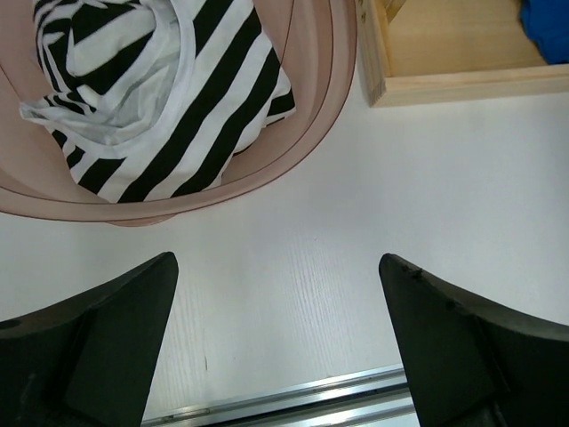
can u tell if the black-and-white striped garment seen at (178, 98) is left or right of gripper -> left
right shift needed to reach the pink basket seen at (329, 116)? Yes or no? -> Yes
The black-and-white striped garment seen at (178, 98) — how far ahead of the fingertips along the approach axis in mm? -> 187
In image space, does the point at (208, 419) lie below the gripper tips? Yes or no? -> Yes
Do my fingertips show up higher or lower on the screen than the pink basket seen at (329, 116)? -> Lower
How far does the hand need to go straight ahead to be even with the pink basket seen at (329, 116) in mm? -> 197
